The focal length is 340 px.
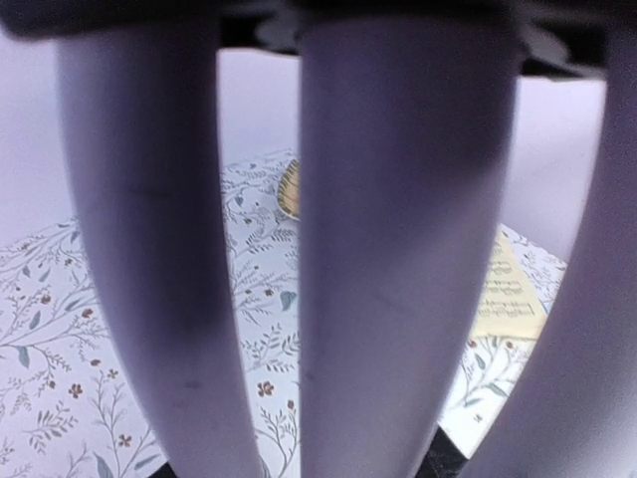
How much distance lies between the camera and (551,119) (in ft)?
1.66

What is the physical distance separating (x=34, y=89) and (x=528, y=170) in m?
0.86

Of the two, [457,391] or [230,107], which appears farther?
[230,107]

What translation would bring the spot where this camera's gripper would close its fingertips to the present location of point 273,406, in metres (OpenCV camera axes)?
(-0.040, 0.109, 0.194)

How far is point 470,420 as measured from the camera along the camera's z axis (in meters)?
0.28

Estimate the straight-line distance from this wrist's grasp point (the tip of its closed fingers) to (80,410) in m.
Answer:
0.30

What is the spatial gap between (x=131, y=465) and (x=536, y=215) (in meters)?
0.75

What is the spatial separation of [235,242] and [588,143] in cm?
63.9

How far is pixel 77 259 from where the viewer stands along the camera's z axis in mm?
402

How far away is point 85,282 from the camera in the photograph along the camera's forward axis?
372 millimetres

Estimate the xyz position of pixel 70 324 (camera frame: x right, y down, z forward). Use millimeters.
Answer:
(-289, 105, 318)

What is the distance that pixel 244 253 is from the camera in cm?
45.7

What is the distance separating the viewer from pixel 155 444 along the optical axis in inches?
9.34

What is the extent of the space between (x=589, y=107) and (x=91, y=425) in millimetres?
835

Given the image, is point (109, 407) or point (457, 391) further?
point (457, 391)

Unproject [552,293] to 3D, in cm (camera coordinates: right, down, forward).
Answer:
(38.2, 9.5, 44.9)

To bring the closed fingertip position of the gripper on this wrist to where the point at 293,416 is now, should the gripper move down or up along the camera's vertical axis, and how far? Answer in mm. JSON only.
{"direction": "down", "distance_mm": 117}

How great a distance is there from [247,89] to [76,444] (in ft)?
2.02

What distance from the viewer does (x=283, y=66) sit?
625 millimetres

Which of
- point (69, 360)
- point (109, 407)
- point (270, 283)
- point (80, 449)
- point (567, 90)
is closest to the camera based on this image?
point (80, 449)

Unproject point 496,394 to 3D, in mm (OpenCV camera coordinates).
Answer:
(198, 176, 308)

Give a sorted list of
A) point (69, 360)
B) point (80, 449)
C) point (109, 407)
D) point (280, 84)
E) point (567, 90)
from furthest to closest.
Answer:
point (280, 84)
point (567, 90)
point (69, 360)
point (109, 407)
point (80, 449)

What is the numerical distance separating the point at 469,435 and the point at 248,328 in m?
0.26

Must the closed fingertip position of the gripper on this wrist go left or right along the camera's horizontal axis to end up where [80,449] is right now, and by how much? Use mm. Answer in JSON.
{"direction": "left", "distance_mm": 213}

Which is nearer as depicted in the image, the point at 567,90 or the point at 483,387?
the point at 483,387

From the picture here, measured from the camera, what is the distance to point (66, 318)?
32.3 cm

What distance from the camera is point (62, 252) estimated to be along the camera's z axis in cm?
40.7
